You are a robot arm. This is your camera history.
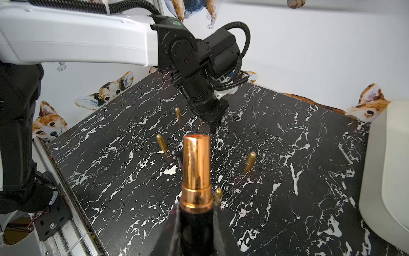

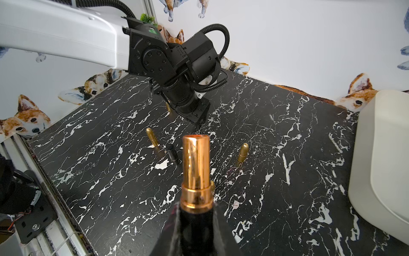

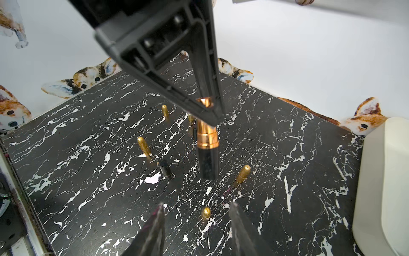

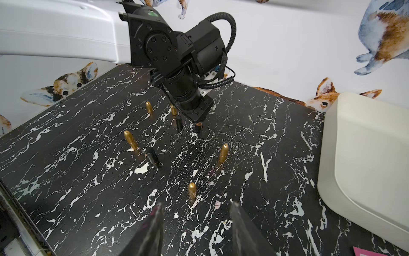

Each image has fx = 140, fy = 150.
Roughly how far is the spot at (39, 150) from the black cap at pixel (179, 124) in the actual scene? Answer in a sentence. From the spot at (39, 150) to the black cap at pixel (179, 124) it is 16.8 inches.
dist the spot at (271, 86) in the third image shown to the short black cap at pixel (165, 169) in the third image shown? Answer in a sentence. The distance separating the spot at (271, 86) in the third image shown and the short black cap at pixel (165, 169) in the third image shown is roughly 19.5 inches.
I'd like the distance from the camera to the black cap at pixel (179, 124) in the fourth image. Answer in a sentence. The distance between the lens and the black cap at pixel (179, 124) in the fourth image is 18.0 inches.
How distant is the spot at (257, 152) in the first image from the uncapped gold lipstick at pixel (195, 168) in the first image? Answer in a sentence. The distance separating the uncapped gold lipstick at pixel (195, 168) in the first image and the spot at (257, 152) in the first image is roughly 16.0 inches.
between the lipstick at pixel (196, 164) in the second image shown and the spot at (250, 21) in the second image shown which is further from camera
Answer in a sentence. Of the lipstick at pixel (196, 164) in the second image shown and the spot at (250, 21) in the second image shown, the one sitting further away is the spot at (250, 21) in the second image shown.
